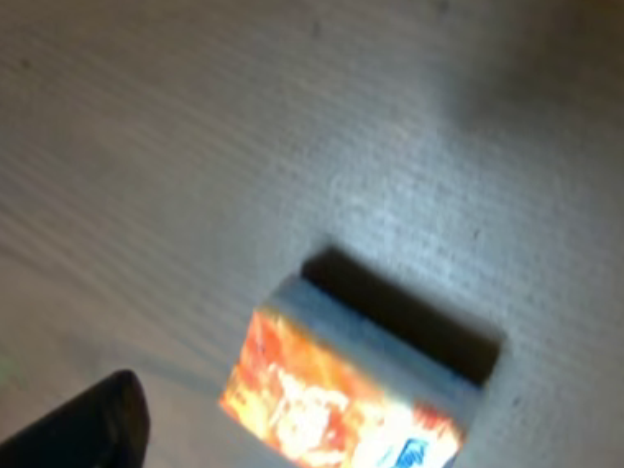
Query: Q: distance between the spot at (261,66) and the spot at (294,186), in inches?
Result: 1.5 inches
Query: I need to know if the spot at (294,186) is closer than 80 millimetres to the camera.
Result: no
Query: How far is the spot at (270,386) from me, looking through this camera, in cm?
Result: 17.0 centimetres
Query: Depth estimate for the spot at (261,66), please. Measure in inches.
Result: 6.6 inches
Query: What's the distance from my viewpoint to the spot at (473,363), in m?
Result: 0.168 metres
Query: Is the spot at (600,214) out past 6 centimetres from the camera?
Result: yes
